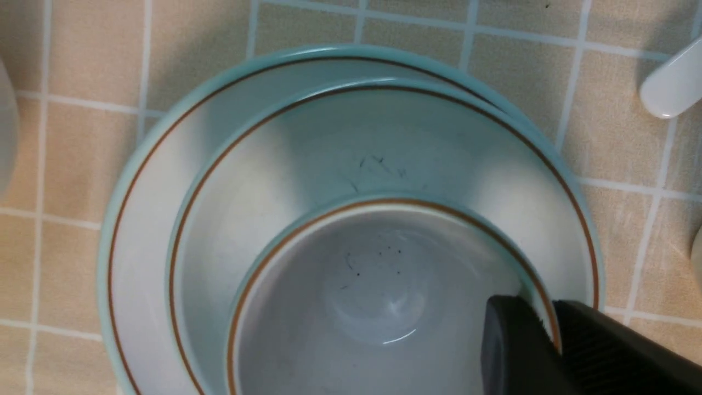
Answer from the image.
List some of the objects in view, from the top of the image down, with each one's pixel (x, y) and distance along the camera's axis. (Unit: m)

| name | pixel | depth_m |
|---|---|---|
| white spoon | [675, 86] | 0.169 |
| white plate | [143, 206] | 0.170 |

